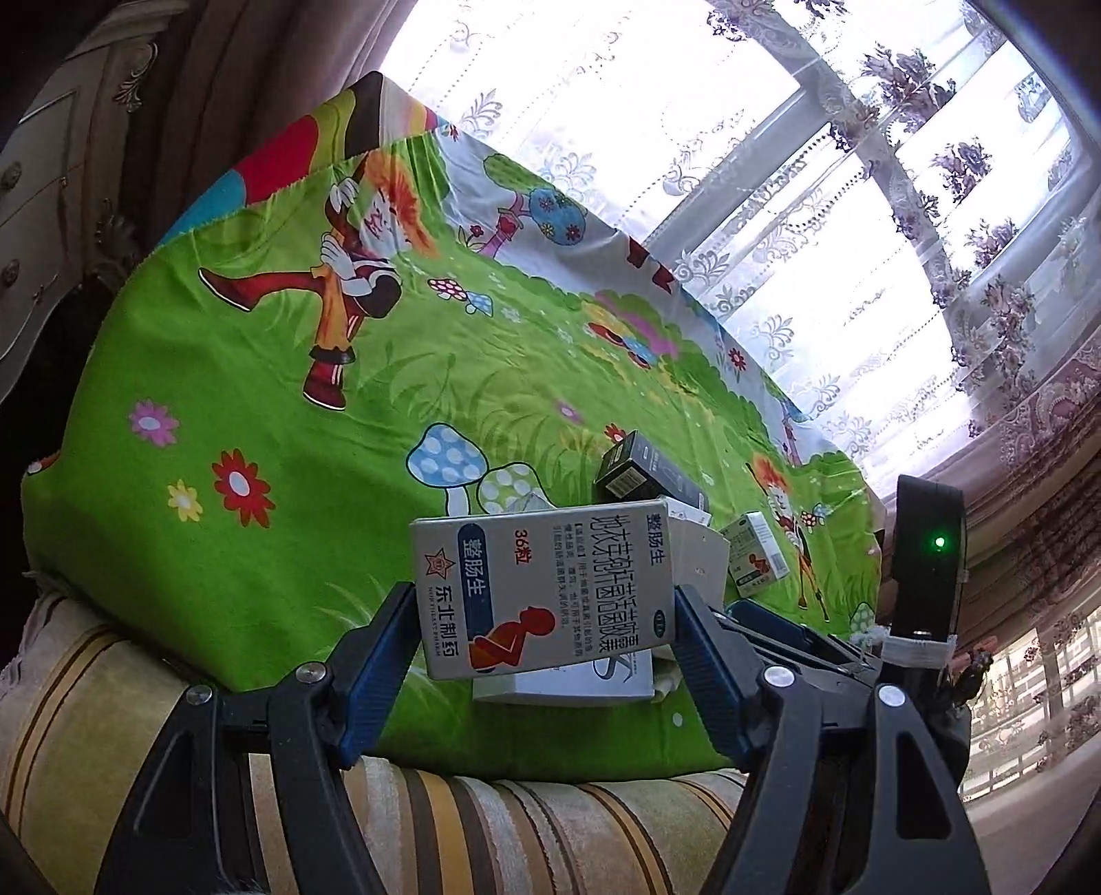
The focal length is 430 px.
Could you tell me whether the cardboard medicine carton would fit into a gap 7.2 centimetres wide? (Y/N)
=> Y
